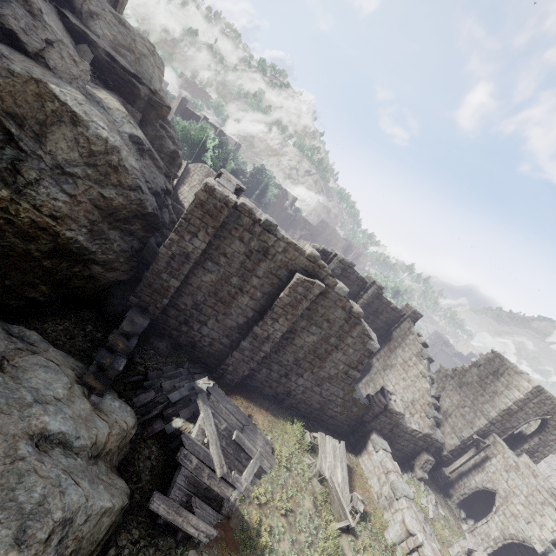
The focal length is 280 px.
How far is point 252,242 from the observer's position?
11.3 metres

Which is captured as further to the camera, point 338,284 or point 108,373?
point 338,284

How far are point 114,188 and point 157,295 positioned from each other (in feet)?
14.3

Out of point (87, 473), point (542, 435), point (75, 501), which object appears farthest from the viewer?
point (542, 435)

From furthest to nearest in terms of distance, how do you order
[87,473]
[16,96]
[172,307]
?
[172,307] → [16,96] → [87,473]

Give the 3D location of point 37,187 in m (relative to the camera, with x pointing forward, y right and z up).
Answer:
(8.02, -6.93, 2.62)

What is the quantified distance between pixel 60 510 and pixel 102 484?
139 centimetres

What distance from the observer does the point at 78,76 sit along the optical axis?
988 centimetres

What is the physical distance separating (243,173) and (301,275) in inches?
1913

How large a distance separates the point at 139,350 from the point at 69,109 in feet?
28.9

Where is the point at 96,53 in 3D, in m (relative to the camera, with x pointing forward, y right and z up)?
(14.03, -9.14, 11.33)

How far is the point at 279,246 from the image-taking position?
1144cm

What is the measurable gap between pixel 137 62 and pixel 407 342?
28.0 meters

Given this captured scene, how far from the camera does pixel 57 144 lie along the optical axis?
841 cm

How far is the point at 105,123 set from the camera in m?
9.48

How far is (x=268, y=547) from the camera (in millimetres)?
8352

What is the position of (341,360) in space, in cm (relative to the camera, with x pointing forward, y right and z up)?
(1426, 327, -421)

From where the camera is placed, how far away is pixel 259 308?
12.5 m

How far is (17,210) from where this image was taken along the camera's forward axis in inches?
305

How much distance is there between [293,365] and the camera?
554 inches

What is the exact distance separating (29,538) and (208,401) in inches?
212

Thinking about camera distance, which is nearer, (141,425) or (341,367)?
(141,425)

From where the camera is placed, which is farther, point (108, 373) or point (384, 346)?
point (384, 346)
